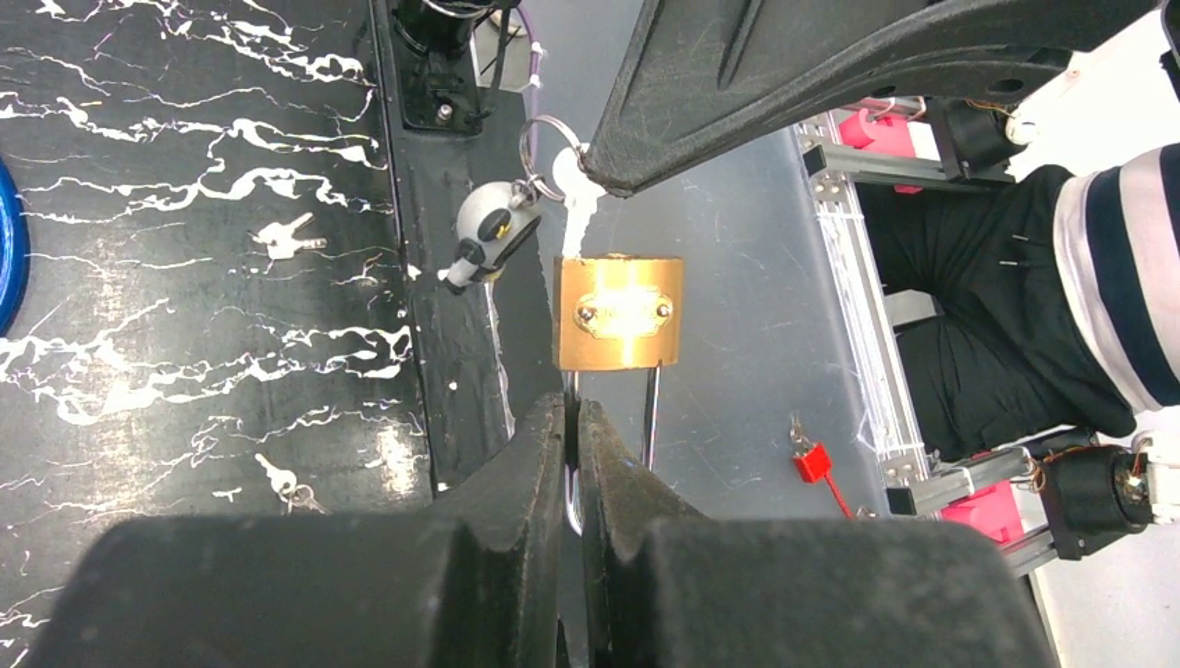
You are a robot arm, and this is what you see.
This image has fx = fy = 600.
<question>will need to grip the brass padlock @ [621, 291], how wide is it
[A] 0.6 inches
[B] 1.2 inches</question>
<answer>B</answer>
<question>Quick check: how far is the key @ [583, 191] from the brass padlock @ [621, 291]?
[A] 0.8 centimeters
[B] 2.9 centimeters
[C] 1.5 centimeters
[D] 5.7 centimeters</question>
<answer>B</answer>
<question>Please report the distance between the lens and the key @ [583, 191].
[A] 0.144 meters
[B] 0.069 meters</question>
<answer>A</answer>
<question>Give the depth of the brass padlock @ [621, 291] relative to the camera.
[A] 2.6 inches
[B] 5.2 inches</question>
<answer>B</answer>
